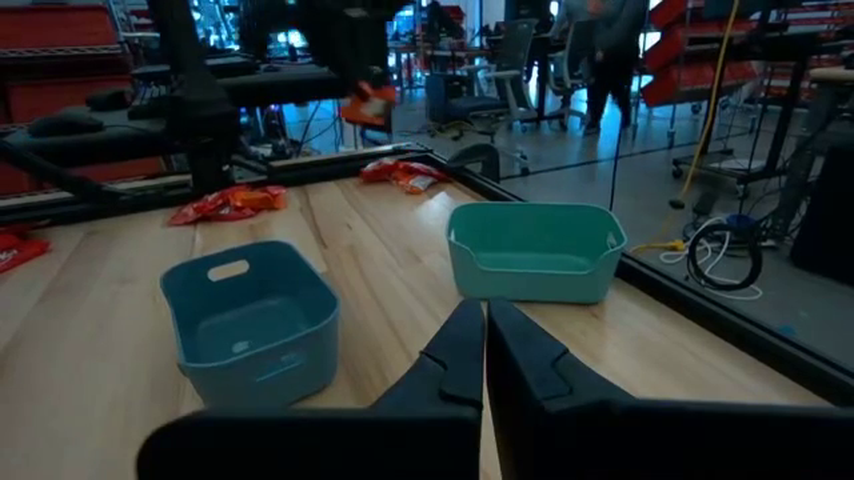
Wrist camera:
[request] Considering only vertical motion in the image, which direction moves the gripper away from the blue bin near (256, 318)? Return JSON.
[reply] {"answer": "up"}
[request] For avoiding the blue bin near (256, 318), which lateral direction is correct for the gripper? Return JSON.
[reply] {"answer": "right"}
[request] Would moving right or moving left take the gripper away from the teal bin near (535, 251)? Return JSON.
[reply] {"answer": "left"}
